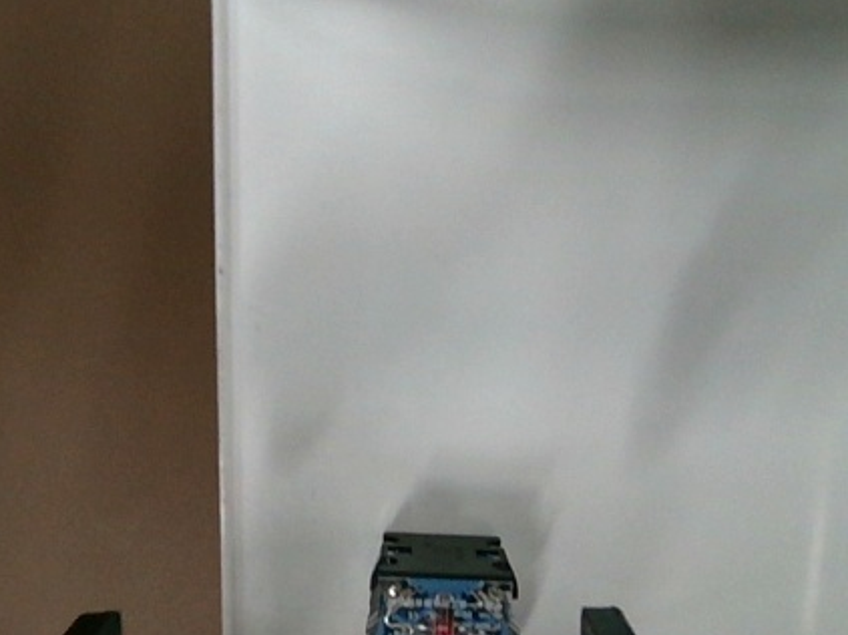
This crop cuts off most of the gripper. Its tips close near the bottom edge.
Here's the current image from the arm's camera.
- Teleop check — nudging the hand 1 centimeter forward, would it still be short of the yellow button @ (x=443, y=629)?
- yes
